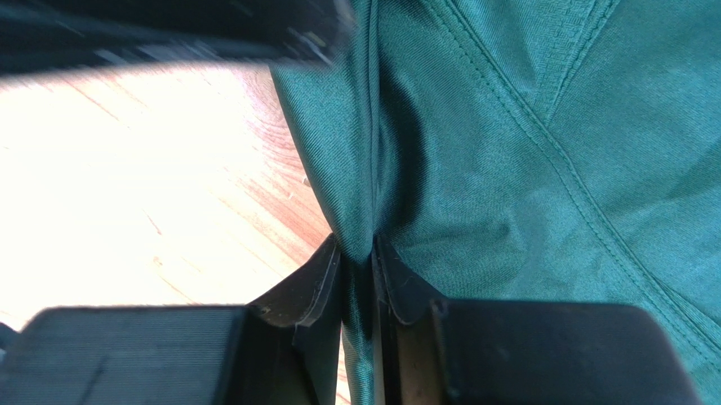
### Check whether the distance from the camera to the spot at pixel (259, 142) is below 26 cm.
Yes.

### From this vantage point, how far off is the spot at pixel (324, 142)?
The depth is 12.9 cm.

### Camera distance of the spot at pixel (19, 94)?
Its depth is about 13.8 cm.

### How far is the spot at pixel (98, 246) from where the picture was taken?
Its depth is about 15.6 cm.

